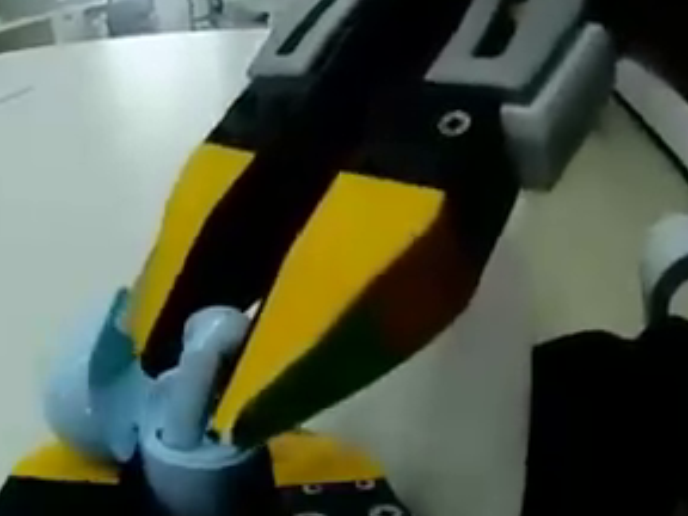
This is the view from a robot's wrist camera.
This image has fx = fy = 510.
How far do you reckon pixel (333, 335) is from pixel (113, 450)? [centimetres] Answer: 4.5 centimetres
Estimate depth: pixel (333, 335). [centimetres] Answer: 7.1 centimetres
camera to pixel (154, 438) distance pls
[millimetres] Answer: 80 millimetres
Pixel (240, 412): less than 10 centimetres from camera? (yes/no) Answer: Yes
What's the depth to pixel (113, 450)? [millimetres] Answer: 78 millimetres
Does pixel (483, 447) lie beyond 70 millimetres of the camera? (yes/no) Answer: Yes
